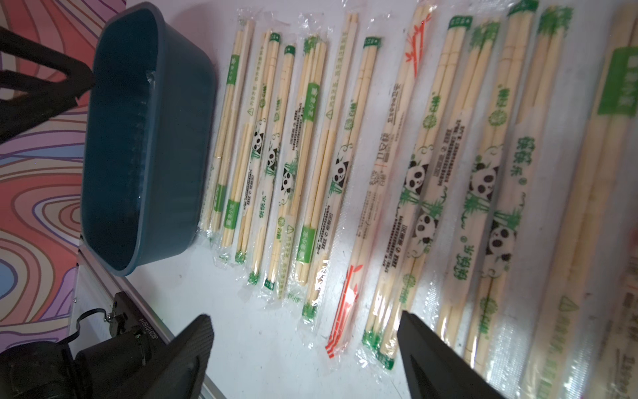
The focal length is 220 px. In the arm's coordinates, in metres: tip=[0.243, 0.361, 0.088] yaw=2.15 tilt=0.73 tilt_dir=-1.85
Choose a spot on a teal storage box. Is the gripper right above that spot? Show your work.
Teal storage box: at (125, 171)
Spot straight below the gripper: (363, 284)
Offset right in the image ≈ -0.330 m
Offset up in the image ≈ 0.099 m
Image right, in the arm's axes = (cos(yaw), sin(yaw)) = (cos(2.15), sin(2.15)) = (-0.547, 0.837)
Image up, in the arm's axes = (-sin(yaw), cos(yaw)) = (-0.837, -0.547)
Move = offset right × image right + offset up × image up = -0.330 × (-0.547, 0.837) + 0.099 × (-0.837, -0.547) = (0.098, -0.330) m
Goal = tip + move = (0.243, 0.361) + (0.098, -0.330) = (0.341, 0.031) m
Distance to move = √(0.098² + (-0.330)²) = 0.344 m
Lined up (within 0.02 m)? 0.344 ≥ 0.02, so no
